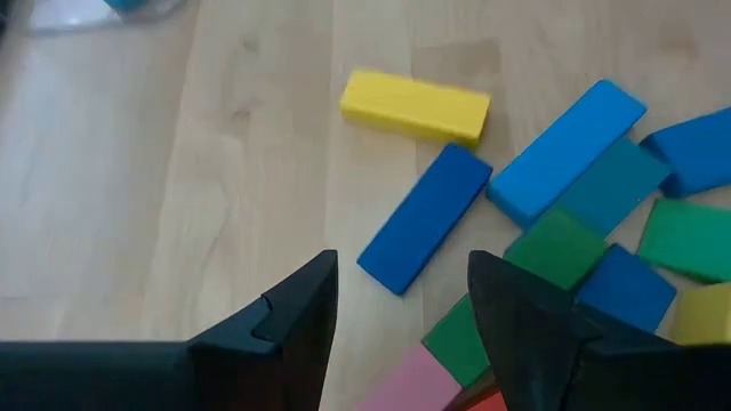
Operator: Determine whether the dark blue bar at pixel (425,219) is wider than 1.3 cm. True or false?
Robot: True
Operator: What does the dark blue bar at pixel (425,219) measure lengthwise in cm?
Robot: 7.2 cm
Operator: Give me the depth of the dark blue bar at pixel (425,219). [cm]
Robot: 16.5 cm
